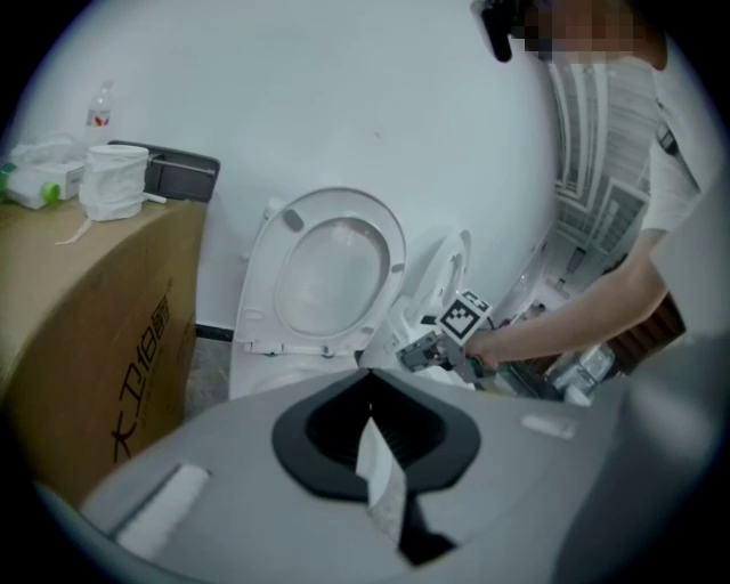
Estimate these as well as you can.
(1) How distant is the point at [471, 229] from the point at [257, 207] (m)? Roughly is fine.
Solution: About 1.17 metres
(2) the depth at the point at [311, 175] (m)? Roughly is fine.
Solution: About 0.48 metres
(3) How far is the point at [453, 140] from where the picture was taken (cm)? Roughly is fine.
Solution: About 59 centimetres
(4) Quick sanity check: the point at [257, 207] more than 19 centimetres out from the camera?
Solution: Yes
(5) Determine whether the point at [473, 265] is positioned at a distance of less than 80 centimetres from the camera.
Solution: No
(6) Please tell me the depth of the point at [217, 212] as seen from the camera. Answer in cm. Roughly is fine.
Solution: About 41 centimetres
